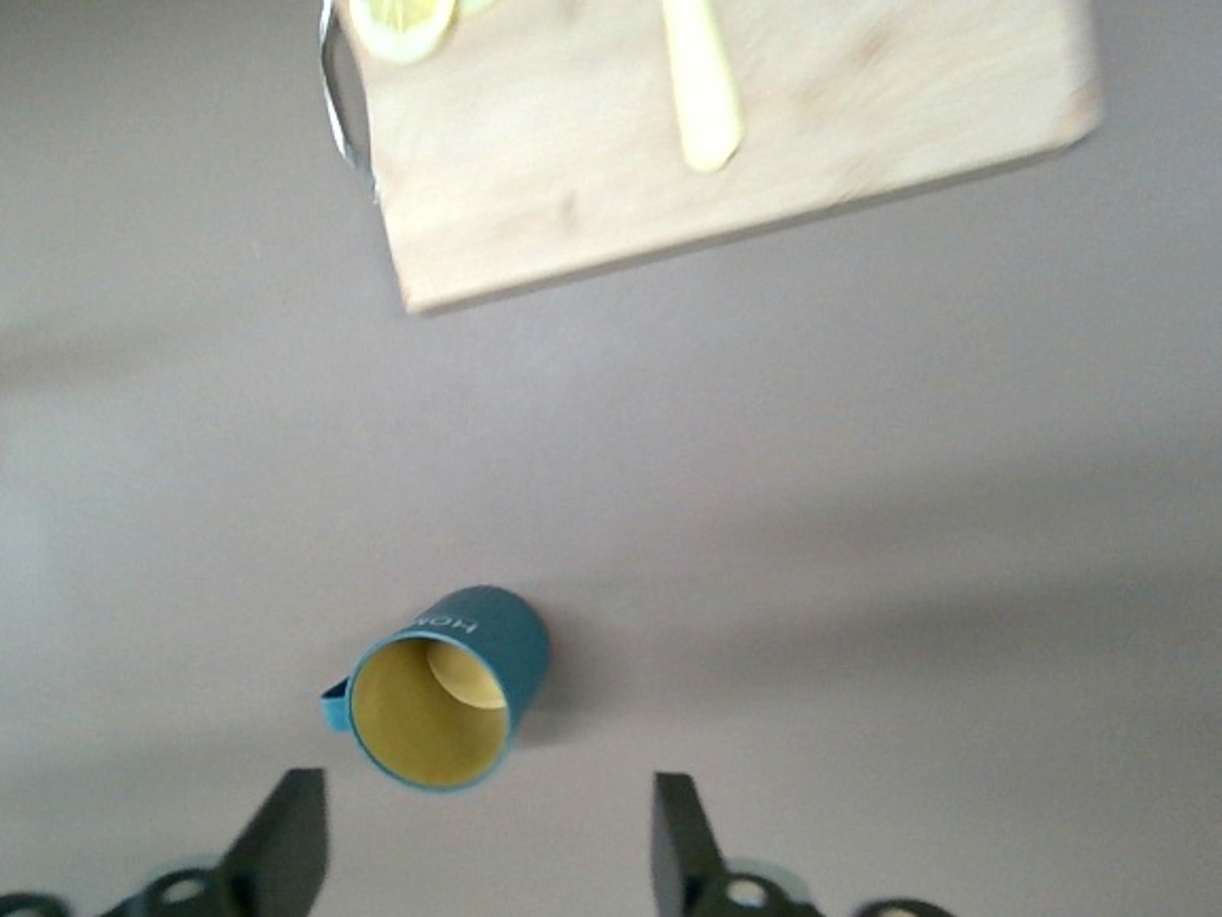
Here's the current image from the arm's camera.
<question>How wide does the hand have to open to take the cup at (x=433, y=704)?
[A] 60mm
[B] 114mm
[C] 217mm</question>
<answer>[B] 114mm</answer>
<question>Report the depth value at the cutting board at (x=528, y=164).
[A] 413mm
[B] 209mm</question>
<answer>[A] 413mm</answer>
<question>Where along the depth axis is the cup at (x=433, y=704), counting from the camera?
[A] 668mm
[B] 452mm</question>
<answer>[B] 452mm</answer>
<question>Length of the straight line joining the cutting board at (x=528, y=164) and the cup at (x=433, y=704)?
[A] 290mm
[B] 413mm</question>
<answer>[A] 290mm</answer>
